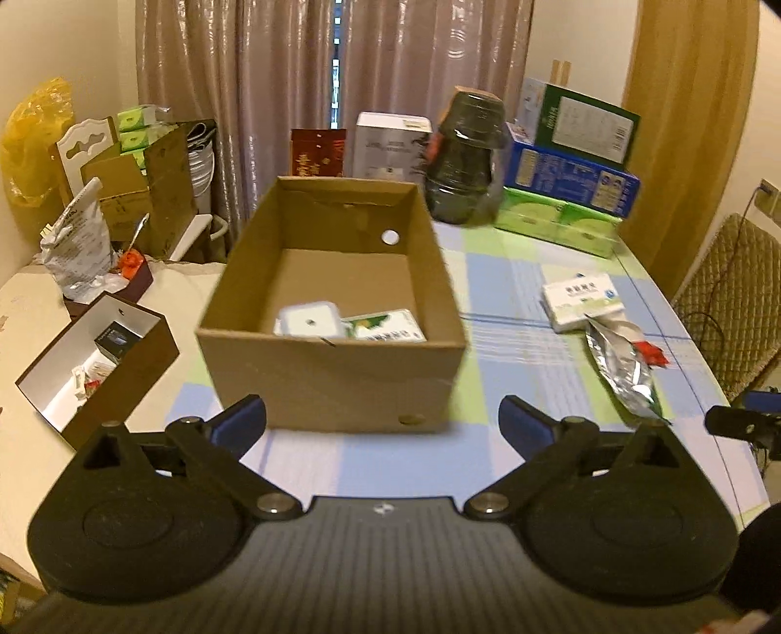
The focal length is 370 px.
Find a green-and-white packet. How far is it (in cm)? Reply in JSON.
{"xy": [388, 329], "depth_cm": 41.6}
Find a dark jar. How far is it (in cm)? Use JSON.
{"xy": [463, 161], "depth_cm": 61.7}
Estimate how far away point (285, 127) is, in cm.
150.7
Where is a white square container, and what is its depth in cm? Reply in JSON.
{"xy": [308, 320], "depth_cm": 37.7}
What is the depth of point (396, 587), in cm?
4.1
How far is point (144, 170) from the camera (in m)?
0.890
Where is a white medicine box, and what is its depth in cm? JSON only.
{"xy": [583, 299], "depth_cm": 48.8}
